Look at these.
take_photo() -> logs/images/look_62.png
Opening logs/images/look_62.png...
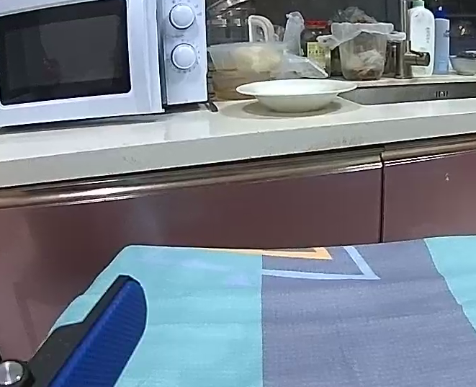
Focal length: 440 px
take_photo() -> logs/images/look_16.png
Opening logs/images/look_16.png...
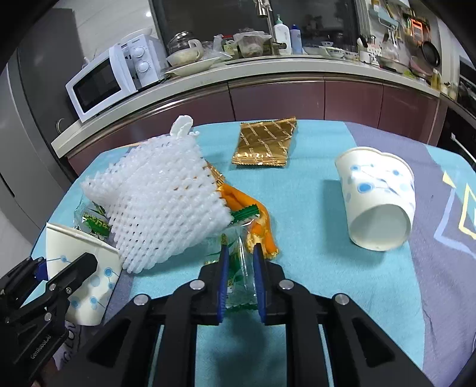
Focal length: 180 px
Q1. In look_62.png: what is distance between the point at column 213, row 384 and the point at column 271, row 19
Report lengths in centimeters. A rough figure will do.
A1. ~115 centimeters

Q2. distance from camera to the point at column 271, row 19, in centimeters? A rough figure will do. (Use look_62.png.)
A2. ~124 centimeters

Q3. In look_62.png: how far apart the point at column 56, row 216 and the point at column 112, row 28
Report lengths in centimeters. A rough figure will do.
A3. ~32 centimeters

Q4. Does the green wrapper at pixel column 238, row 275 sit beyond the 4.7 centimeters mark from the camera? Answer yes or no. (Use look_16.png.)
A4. Yes

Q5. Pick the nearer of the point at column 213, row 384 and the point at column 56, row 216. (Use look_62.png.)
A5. The point at column 213, row 384

